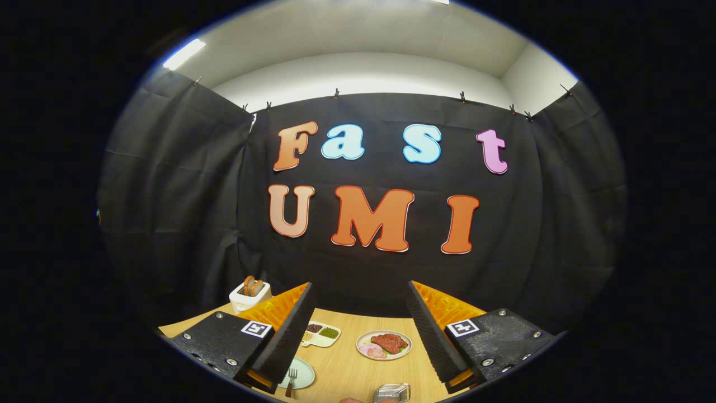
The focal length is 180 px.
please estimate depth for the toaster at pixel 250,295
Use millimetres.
528 millimetres.
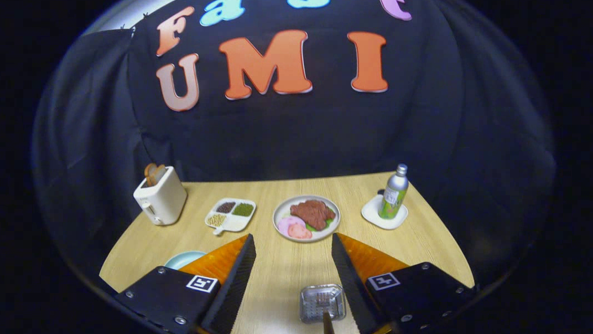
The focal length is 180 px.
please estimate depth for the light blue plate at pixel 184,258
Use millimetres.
377 millimetres.
